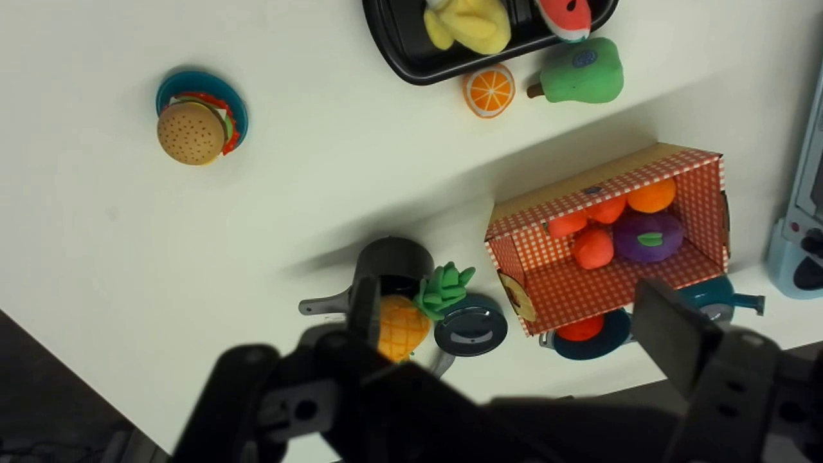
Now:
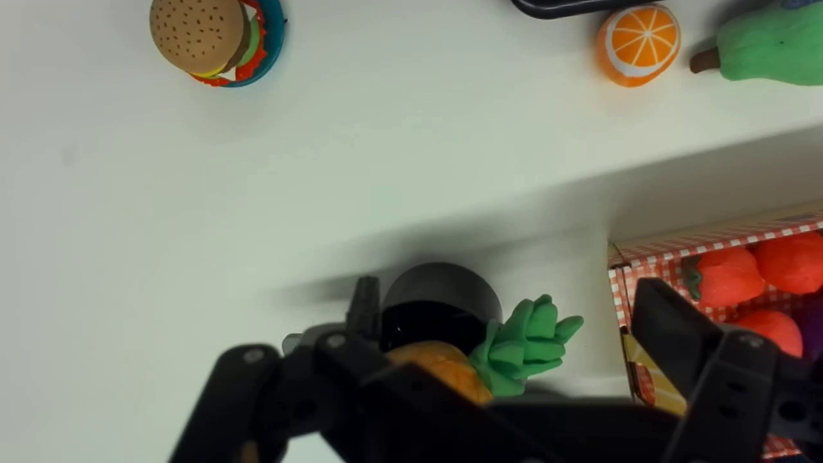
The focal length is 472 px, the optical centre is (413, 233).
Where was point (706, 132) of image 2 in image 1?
[545, 128]
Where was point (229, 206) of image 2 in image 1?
[237, 226]
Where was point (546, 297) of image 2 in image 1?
[451, 263]
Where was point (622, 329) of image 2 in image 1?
[498, 270]
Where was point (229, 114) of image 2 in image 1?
[221, 170]
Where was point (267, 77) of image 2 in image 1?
[243, 144]
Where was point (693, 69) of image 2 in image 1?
[529, 95]
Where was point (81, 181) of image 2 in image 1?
[127, 228]
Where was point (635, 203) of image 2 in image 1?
[507, 178]
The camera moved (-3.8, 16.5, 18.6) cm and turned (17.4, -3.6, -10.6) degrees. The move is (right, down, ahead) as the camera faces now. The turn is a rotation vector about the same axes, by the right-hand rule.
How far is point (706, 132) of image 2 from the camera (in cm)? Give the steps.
Same point in image 1: (545, 128)
Lens distortion: small
With the camera's turn undone = (545, 128) rotated by (-17.4, 3.6, 10.6) degrees = (580, 301)
Shift in y = 301 - 132 = 169 px
Pixels from centre = 301 - 233 = 68 px
Depth = (focal length × move down - pixels from centre × move ahead) / shift = (472 × 16.5 - 68 × 18.6) / 169 = (7788 - 1264.8) / 169 = 6523.2 / 169 = 38.6 cm
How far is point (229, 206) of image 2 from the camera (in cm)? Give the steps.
Same point in image 1: (237, 226)
Lens distortion: small
With the camera's turn undone = (237, 226) rotated by (-17.4, 3.6, 10.6) degrees = (256, 340)
Shift in y = 340 - 206 = 134 px
Pixels from centre = 340 - 233 = 107 px
Depth = (focal length × move down - pixels from centre × move ahead) / shift = (472 × 16.5 - 107 × 18.6) / 134 = (7788 - 1990.2) / 134 = 5797.8 / 134 = 43.3 cm
